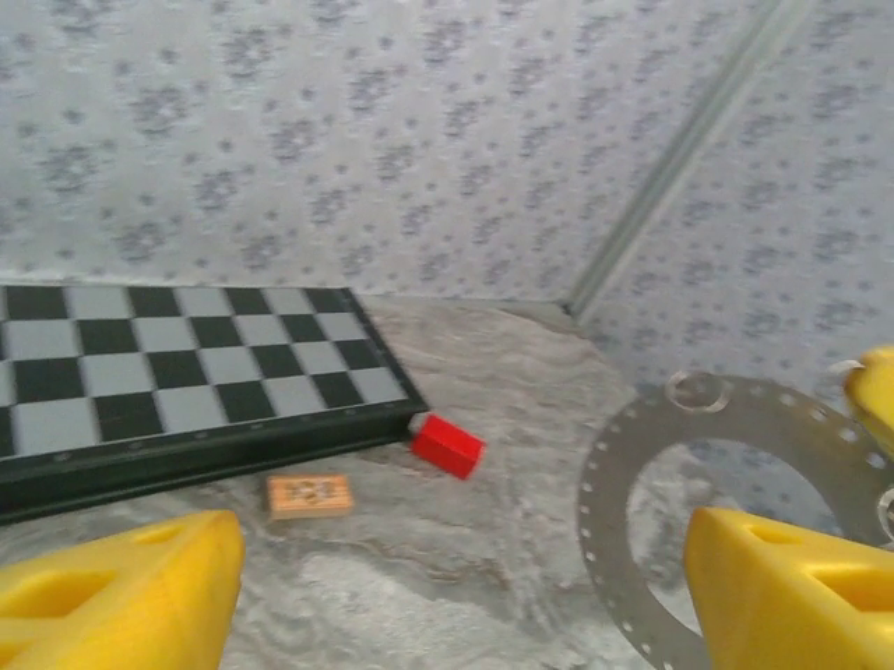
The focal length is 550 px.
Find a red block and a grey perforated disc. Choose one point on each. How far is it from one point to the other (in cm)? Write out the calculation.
Red block: at (444, 445), depth ≈ 49.2 cm
Grey perforated disc: at (764, 415), depth ≈ 21.9 cm
Gap in the image plane ≈ 14.9 cm
Depth gap = 49.2 − 21.9 = 27.3 cm
Distance = √(gap in the image plane² + depth gap²) = √(14.9² + 27.3²) = 31.1 cm
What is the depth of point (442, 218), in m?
0.686
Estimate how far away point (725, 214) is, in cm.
76.4
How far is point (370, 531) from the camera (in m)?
0.425
